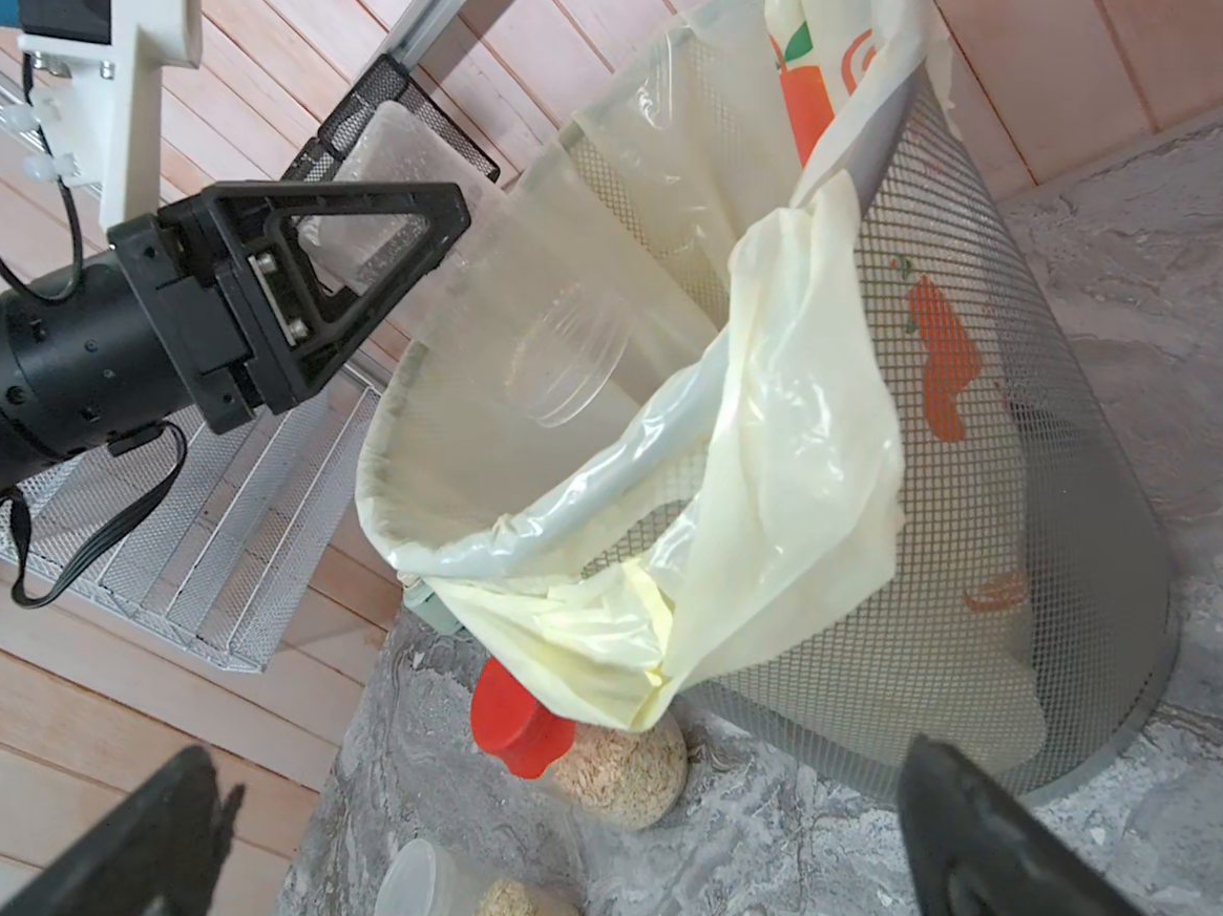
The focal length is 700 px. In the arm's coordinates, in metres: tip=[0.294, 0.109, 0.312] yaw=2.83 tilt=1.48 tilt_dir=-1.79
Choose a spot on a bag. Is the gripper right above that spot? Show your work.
Bag: pixel (781, 464)
Spot straight below the gripper: below the image
Gap right in the image: about 0.030 m
Gap up in the image: about 0.064 m
Image right, in the arm's axes = (cos(yaw), sin(yaw)) = (cos(2.83), sin(2.83)) = (-0.952, 0.307)
Image up, in the arm's axes = (-sin(yaw), cos(yaw)) = (-0.307, -0.952)
Move = gap right * image right + gap up * image up = 0.030 * (-0.952, 0.307) + 0.064 * (-0.307, -0.952) = (-0.048, -0.052) m
New position = tip + move = (0.294, 0.109) + (-0.048, -0.052) = (0.246, 0.057) m
Length of the move = sqrt((-0.048)^2 + (-0.052)^2) = 0.071 m
Lined up (within 0.02 m)? 0.071 >= 0.02, so no
